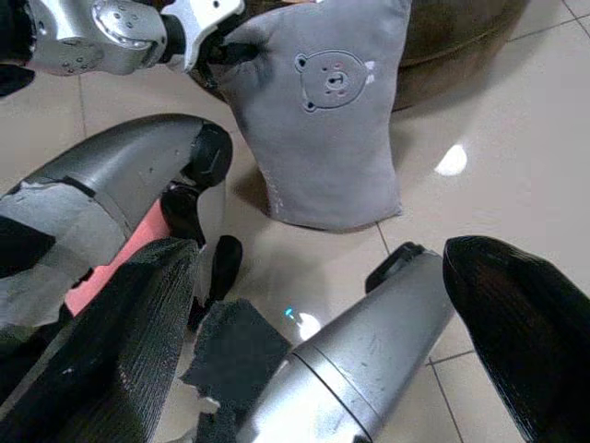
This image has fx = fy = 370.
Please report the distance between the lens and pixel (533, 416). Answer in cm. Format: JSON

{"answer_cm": 7.1}

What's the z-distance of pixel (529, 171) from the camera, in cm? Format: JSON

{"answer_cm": 70.6}

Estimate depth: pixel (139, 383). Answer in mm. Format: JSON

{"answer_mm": 68}

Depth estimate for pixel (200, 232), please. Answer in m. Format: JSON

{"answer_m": 0.542}

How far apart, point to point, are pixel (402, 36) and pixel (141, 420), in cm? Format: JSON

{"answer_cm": 46.1}

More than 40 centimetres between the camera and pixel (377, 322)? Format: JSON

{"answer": false}

